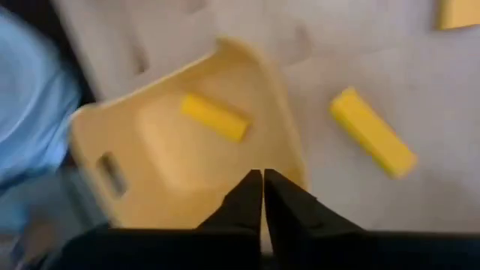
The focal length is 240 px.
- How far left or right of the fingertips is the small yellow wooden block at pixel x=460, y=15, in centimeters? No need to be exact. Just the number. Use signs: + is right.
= 13
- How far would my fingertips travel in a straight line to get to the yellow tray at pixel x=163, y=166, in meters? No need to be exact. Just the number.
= 0.22
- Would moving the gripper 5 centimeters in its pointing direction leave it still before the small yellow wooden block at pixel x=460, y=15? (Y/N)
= Y
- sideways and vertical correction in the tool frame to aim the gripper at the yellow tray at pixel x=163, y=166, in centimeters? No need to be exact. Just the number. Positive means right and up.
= [-11, -8]
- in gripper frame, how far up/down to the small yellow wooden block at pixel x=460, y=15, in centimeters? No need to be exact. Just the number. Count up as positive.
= 7
